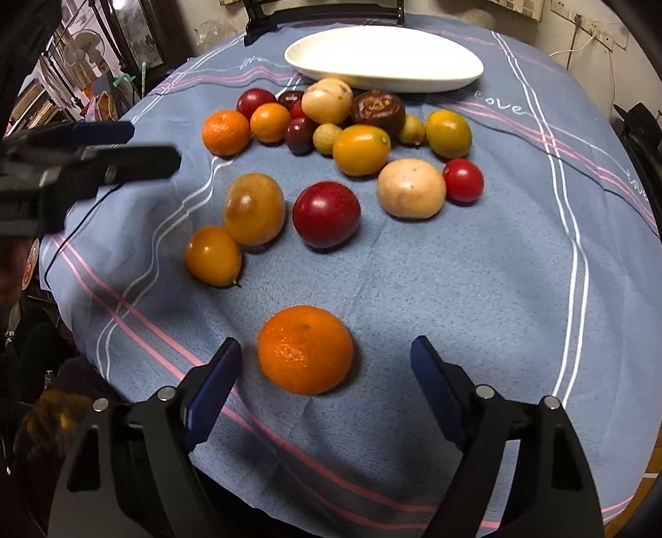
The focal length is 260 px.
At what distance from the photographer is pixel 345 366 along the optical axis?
4.37 inches

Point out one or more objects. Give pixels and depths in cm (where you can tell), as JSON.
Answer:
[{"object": "blue cloth", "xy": [477, 292], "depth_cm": 13.5}, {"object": "round white plate", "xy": [431, 77]}, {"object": "lone orange mandarin", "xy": [306, 349], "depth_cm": 10.6}]

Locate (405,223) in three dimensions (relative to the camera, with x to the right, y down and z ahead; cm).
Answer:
(4.7, -2.9, 15.9)

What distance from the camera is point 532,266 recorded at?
13.4 centimetres

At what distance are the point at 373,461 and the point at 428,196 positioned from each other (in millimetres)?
151

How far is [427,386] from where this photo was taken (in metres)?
0.091

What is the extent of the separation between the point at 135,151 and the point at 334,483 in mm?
182

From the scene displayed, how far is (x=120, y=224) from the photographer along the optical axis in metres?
0.197

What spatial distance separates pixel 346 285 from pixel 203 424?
104 millimetres

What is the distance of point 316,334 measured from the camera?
0.364ft

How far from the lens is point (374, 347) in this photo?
131 mm

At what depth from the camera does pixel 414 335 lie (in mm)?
131

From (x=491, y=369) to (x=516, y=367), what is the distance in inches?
0.72

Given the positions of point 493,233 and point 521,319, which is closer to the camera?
point 521,319

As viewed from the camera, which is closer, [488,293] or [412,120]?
[488,293]

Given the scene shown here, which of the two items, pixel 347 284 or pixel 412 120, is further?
pixel 412 120

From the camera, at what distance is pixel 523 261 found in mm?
137

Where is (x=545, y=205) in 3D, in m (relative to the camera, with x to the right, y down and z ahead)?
(0.174, -0.052, 0.151)
